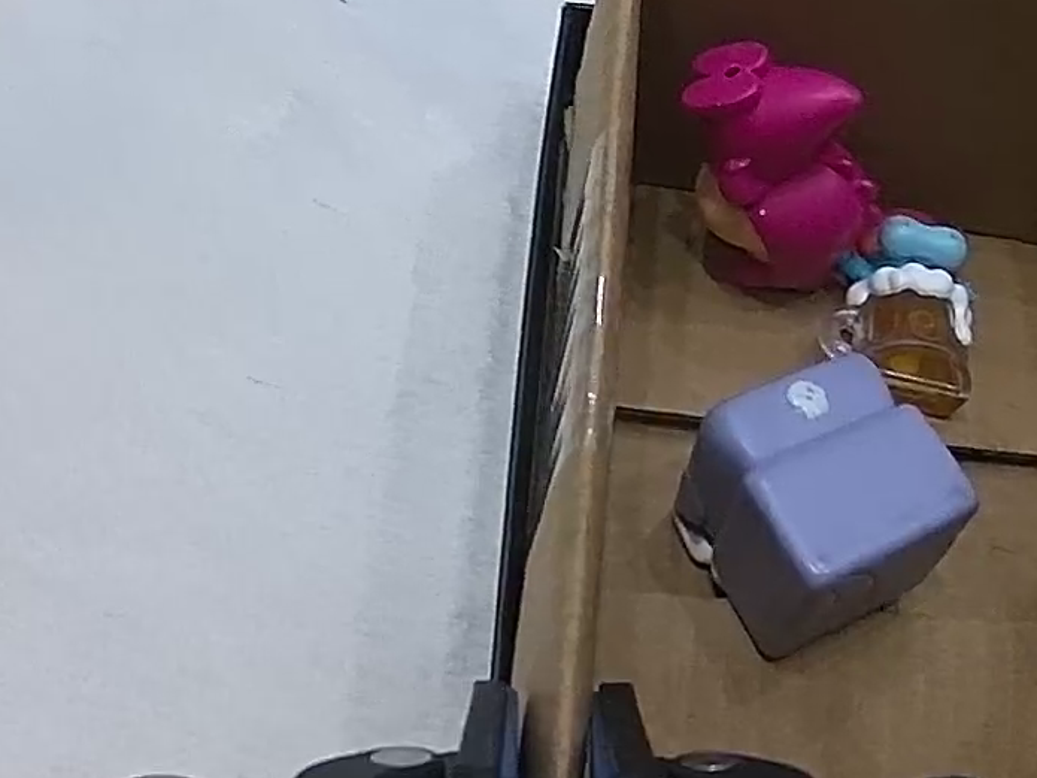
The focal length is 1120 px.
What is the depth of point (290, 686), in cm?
22.3
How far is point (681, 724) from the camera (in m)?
0.213
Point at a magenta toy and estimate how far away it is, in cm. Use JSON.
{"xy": [788, 200], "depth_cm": 23.7}
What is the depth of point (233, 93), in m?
0.295
